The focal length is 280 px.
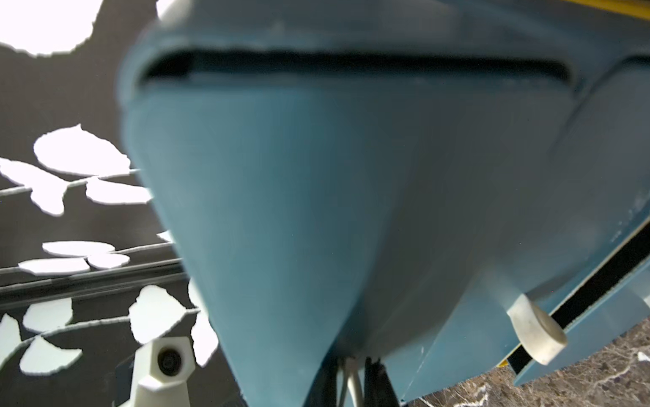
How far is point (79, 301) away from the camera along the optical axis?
604 millimetres

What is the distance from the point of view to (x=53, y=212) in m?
0.414

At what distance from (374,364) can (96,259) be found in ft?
2.093

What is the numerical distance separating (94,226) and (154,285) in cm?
21.2

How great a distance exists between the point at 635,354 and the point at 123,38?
421 millimetres

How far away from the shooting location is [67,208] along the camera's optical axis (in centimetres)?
40.9

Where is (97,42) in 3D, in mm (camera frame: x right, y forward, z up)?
(-177, 241, 117)

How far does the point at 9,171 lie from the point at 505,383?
22.50 inches

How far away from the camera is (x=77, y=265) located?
557mm

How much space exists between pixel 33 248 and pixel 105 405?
283mm

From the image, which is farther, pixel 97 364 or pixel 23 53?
pixel 97 364

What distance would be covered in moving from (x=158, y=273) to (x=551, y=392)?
672 millimetres

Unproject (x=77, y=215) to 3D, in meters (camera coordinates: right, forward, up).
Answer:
(-0.346, 0.428, -0.016)

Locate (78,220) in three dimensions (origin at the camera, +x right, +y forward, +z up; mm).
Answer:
(-353, 439, -24)

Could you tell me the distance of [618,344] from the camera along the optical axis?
0.565 ft

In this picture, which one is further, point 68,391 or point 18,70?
point 68,391

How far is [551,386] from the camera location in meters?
0.225

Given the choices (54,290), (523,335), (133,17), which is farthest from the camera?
(54,290)

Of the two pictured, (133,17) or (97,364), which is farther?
(97,364)

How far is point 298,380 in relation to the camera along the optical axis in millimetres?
97

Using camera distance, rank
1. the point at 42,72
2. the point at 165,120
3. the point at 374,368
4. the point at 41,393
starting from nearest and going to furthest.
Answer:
the point at 165,120 → the point at 374,368 → the point at 42,72 → the point at 41,393

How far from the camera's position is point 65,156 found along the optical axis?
0.333 m

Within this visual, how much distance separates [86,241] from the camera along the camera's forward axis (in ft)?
1.615
